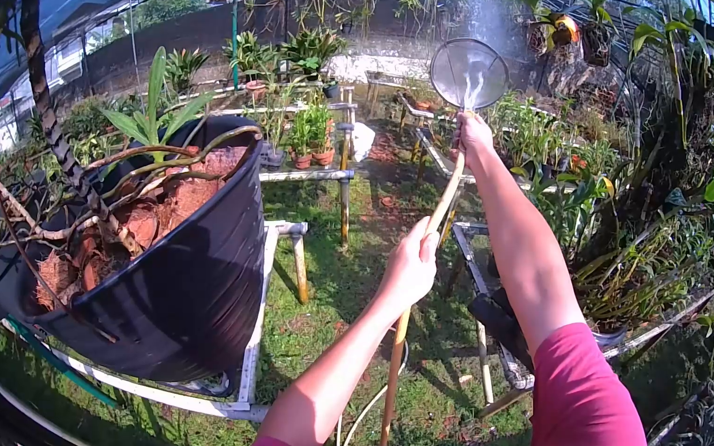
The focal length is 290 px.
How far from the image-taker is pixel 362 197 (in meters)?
2.55

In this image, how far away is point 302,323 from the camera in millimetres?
1640

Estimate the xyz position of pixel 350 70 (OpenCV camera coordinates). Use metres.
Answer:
(-0.155, -2.588, 4.427)

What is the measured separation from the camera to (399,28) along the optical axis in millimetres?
3839

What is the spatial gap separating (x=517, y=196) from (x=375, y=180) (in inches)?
94.04

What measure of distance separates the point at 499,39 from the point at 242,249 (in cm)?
347.2

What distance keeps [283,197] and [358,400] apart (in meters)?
1.77

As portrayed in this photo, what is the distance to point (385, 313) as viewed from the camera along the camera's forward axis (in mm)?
346

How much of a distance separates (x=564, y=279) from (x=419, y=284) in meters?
0.19

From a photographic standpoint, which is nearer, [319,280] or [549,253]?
[549,253]

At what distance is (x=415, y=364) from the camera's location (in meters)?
1.45

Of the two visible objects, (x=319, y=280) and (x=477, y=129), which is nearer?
(x=477, y=129)

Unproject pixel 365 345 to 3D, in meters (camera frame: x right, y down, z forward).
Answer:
(0.009, 0.147, 0.328)

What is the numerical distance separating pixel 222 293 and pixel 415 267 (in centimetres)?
23.9

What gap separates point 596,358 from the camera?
0.18 m

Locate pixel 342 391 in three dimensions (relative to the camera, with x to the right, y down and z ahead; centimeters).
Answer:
(-2.0, 19.9, 30.2)

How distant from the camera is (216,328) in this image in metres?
0.25

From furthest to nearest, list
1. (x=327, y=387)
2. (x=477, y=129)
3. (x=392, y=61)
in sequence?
(x=392, y=61) > (x=477, y=129) > (x=327, y=387)

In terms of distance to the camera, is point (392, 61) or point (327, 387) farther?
point (392, 61)

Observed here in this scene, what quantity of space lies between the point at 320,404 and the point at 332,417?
0.102 feet

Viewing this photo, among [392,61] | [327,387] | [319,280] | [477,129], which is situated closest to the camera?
[327,387]

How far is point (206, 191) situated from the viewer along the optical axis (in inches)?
6.06

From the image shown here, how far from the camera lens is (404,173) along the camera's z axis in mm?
2852
